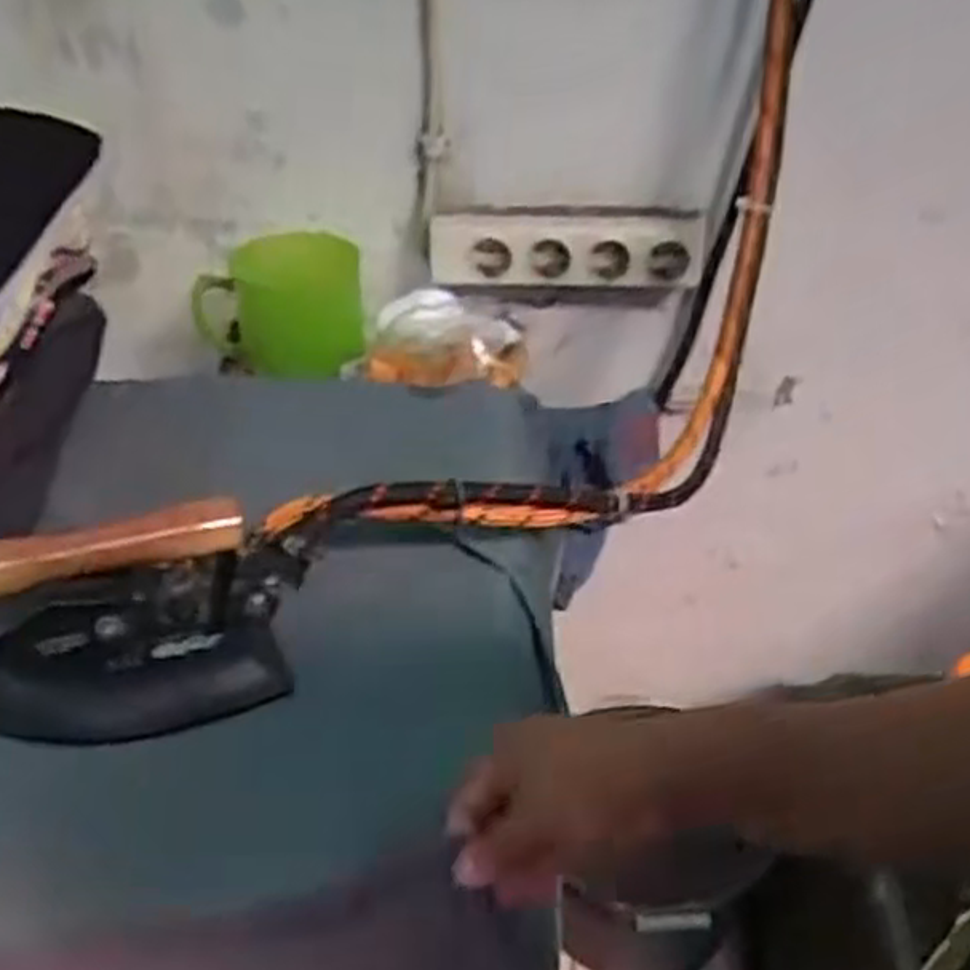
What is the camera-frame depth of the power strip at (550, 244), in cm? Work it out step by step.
Edges: (429, 247), (701, 251)
Actual size across the view ≈ 24.2 cm
Apparent size = sqrt((701 - 429)^2 + (251 - 247)^2) = 272 px
Focal length ≈ 1150 px
Depth = focal length * actual size / apparent size = 1150 * 24.2 / 272 = 102.3 cm
